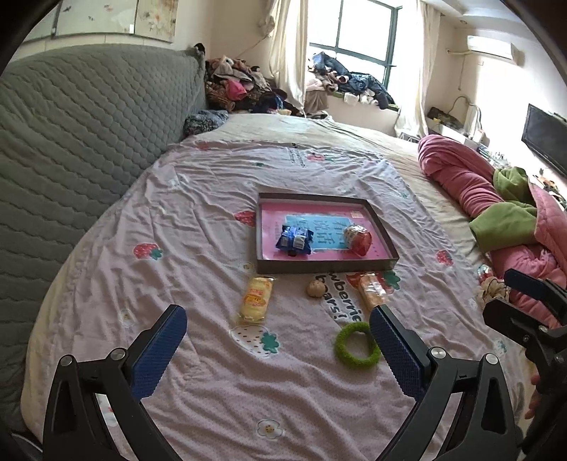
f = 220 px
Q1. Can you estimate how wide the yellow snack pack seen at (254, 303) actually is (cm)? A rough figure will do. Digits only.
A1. 4

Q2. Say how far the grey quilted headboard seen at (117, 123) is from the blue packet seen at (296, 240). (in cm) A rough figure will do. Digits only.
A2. 73

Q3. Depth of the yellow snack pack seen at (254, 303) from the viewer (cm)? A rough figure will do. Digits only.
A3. 33

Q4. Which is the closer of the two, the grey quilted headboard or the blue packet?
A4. blue packet

